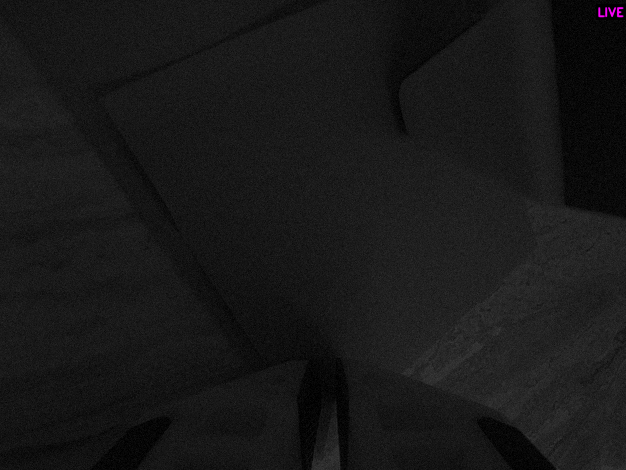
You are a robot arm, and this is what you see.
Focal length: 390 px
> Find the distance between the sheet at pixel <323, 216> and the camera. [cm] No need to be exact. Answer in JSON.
{"value_cm": 9}
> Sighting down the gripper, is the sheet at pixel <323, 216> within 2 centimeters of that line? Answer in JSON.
{"value": false}
